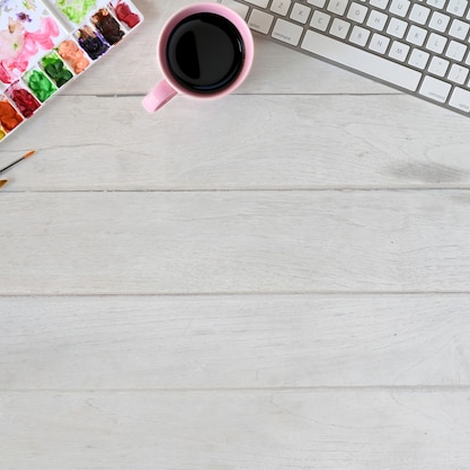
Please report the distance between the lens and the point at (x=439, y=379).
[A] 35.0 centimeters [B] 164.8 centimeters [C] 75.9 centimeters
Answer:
C
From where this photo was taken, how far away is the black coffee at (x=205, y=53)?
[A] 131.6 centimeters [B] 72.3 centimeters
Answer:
B
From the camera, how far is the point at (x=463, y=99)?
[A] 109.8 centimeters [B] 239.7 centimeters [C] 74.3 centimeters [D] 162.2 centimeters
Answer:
C
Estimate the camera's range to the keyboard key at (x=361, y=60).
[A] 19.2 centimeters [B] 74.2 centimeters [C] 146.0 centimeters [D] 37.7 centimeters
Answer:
B
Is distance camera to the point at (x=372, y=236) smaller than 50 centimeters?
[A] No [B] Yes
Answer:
A
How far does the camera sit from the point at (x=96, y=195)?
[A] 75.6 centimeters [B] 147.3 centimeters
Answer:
A
